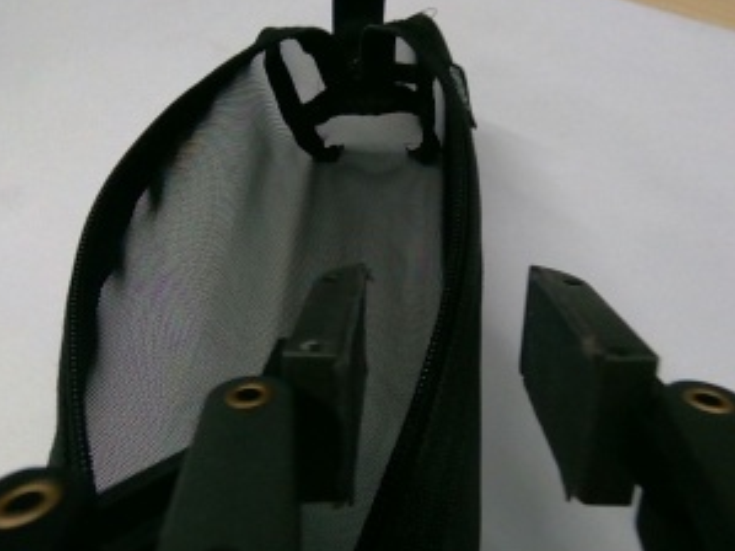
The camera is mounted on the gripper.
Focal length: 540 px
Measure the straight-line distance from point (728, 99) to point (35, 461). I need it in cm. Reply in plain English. 29 cm
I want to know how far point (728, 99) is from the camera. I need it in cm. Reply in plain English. Maybe 22 cm.
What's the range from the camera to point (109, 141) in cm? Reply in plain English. About 25 cm from the camera.
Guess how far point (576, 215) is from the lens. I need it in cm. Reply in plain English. Around 19 cm.
